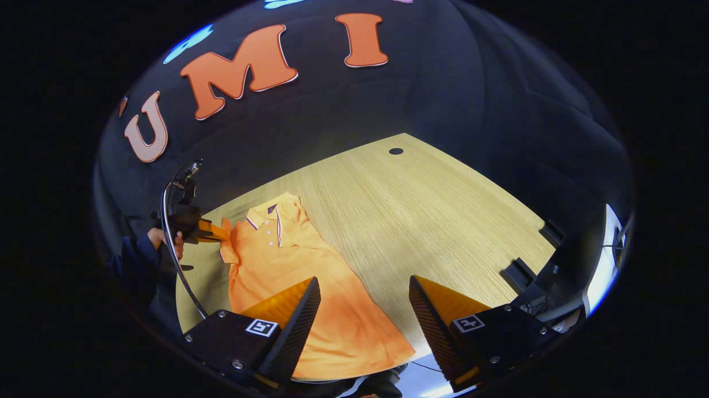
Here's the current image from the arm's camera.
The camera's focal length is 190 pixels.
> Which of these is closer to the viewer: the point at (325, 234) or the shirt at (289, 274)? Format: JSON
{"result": "shirt at (289, 274)"}
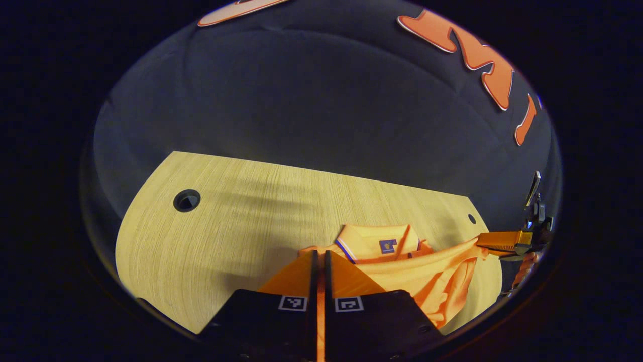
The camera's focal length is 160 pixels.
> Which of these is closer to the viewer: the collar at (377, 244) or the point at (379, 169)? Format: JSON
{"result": "collar at (377, 244)"}
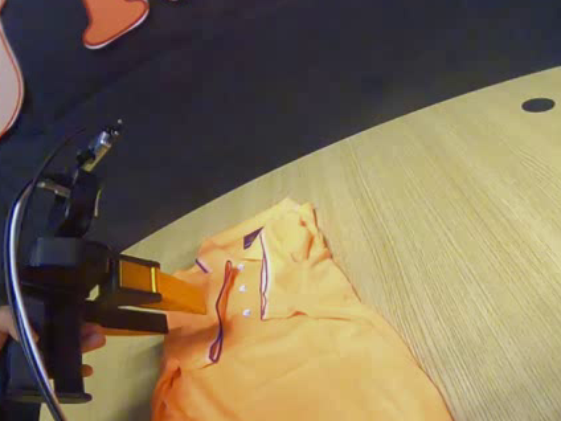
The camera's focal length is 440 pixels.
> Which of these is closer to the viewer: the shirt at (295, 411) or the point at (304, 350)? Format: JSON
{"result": "shirt at (295, 411)"}
